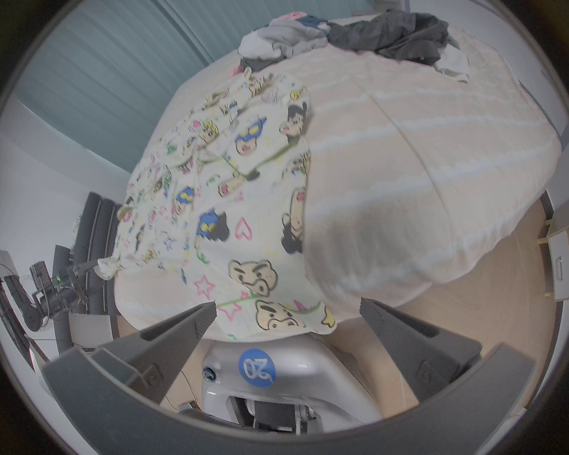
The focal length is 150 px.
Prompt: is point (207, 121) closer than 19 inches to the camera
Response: Yes.

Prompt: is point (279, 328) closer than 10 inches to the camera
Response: Yes.

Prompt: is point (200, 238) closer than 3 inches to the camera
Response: No.

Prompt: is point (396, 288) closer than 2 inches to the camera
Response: No.

